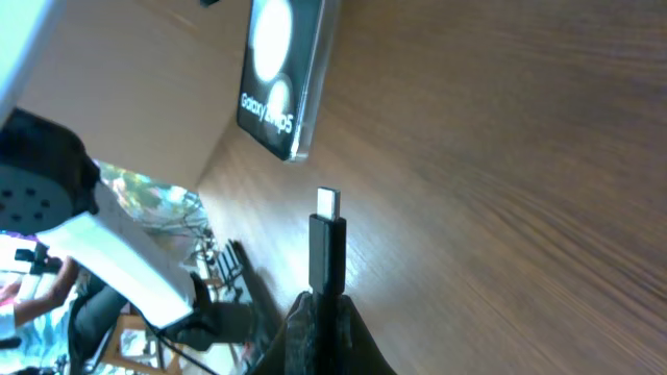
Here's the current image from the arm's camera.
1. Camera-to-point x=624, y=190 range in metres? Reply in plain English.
I'd estimate 0.272 m.
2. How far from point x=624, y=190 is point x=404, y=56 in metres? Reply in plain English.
Roughly 0.334 m in a straight line.
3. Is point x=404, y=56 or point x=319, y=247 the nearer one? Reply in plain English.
Point x=319, y=247 is closest.
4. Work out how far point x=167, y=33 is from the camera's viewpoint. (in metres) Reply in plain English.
Its depth is about 0.756 m.
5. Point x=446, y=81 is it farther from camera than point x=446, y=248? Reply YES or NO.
YES.
